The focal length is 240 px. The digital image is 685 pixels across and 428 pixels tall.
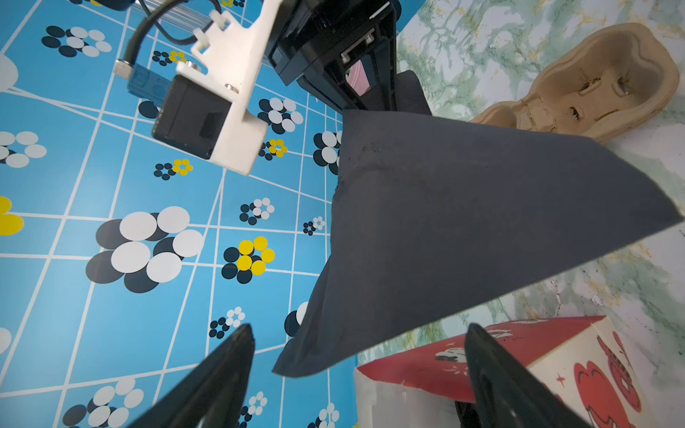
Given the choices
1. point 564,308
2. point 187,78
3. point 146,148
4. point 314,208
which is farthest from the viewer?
point 314,208

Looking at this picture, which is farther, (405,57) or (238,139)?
(405,57)

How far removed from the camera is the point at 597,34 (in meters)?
0.255

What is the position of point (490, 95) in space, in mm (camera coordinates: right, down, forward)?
(234, -170, 412)

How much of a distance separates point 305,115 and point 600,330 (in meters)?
0.786

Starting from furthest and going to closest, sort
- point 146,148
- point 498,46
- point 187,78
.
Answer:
1. point 146,148
2. point 498,46
3. point 187,78

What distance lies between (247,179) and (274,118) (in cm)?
21.0

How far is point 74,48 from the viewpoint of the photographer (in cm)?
48.7

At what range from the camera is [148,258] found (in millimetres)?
469

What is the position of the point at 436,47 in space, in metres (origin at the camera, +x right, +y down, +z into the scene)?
(0.182, -0.317, 0.527)

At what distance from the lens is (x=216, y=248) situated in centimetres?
54.1

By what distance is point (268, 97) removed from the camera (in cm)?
72.7

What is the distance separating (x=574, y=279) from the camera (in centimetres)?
29.2

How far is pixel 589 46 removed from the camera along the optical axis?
26.3 cm

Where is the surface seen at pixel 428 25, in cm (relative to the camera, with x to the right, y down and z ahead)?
(17.3, -38.1, 55.7)

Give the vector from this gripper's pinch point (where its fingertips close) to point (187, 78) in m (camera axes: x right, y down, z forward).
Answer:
(-0.079, -0.105, 0.018)

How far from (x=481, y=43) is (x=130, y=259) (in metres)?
0.755

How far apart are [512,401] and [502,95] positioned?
1.438ft

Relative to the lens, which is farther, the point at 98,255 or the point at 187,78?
the point at 98,255

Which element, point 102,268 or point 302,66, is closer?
point 302,66

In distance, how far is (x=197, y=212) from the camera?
53.8cm

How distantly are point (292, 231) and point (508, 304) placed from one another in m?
0.504

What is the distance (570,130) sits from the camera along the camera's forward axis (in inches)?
11.12

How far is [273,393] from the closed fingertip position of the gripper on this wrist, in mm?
574

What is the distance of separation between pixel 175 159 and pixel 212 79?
0.537 m

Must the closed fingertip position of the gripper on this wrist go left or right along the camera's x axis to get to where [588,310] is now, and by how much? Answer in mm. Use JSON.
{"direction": "right", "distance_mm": 273}

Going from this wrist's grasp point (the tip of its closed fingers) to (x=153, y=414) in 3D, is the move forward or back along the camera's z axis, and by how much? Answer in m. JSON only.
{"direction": "back", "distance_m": 0.039}
